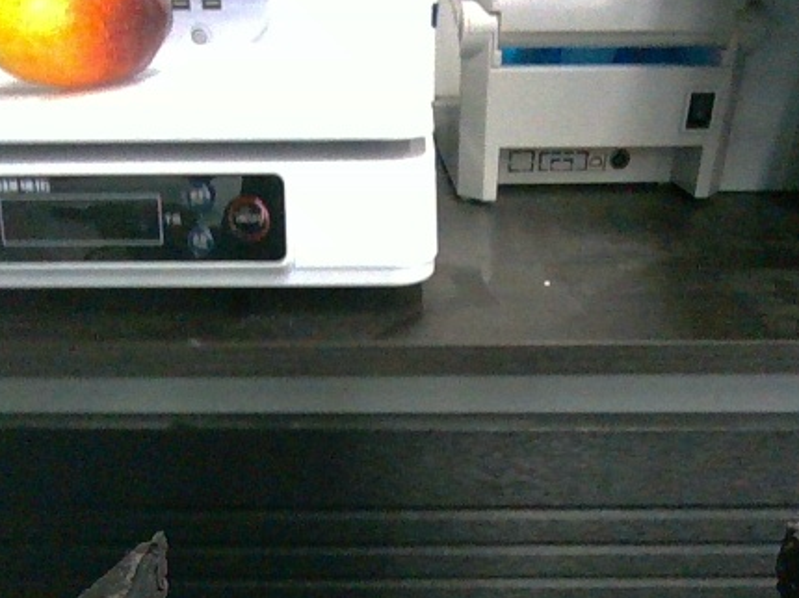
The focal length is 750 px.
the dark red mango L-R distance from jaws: 16 centimeters to the left
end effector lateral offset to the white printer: 11 centimeters to the right
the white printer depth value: 45 centimeters
